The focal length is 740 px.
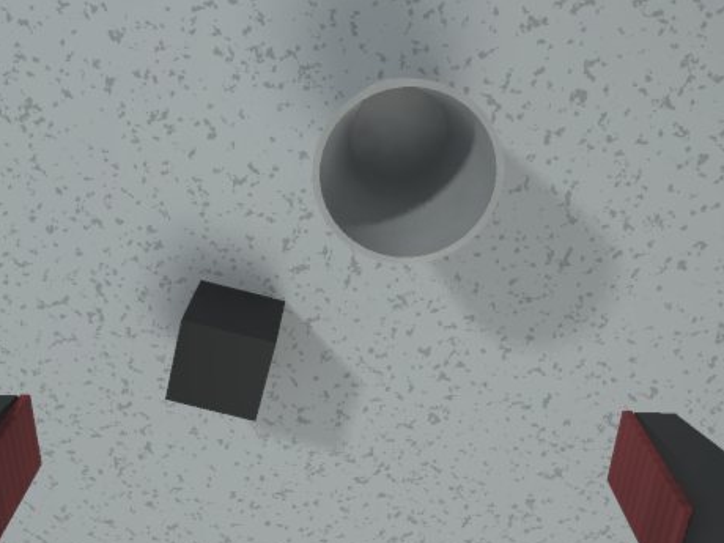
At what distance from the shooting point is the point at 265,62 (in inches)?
13.72

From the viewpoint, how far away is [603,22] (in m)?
0.342

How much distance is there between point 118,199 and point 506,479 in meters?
0.275

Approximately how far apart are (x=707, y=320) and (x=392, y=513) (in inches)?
8.37

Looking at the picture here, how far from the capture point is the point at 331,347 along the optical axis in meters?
0.410

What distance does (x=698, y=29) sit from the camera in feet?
1.128

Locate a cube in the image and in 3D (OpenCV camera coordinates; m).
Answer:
[225,350], at (-0.066, 0.038, 0.357)

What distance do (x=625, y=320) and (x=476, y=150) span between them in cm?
15.0

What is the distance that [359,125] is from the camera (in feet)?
1.170

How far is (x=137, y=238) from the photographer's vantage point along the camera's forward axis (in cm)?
38.4

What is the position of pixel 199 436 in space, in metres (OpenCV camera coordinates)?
(-0.097, 0.098, 0.434)

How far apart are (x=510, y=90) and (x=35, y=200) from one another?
0.809 ft

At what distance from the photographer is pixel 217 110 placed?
35.7cm

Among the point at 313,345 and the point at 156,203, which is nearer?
the point at 156,203

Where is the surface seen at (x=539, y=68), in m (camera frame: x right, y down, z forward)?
(0.083, -0.095, 0.350)

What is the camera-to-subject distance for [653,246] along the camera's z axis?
38.6cm
